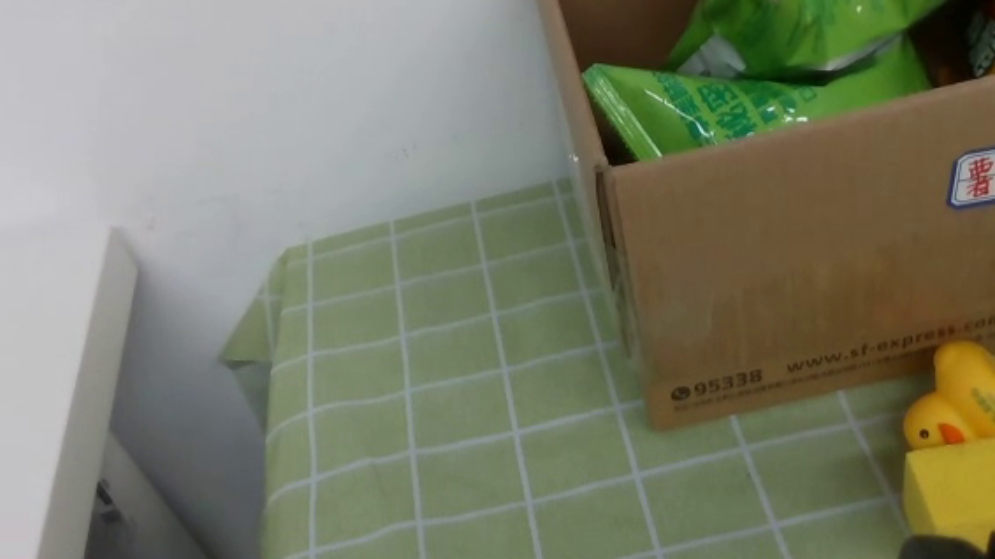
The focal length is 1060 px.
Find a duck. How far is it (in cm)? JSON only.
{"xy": [978, 401], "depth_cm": 43.9}
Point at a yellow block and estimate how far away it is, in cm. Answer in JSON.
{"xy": [962, 489], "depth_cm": 41.1}
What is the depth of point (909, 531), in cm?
44.6
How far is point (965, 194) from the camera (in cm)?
41.6
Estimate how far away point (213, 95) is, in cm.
61.2
